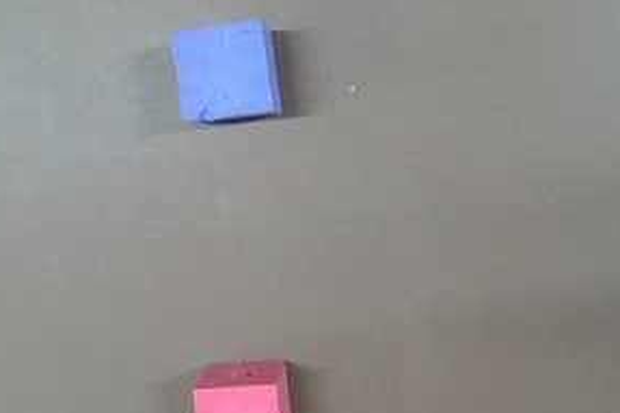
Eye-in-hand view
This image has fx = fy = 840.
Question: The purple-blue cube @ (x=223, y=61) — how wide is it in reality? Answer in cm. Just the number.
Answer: 6.4

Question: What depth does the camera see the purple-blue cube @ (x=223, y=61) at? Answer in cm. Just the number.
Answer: 54.3

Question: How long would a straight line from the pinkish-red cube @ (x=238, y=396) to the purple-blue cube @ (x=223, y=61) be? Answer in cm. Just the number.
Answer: 22.6

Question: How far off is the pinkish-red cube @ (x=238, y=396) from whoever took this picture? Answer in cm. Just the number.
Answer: 58.4

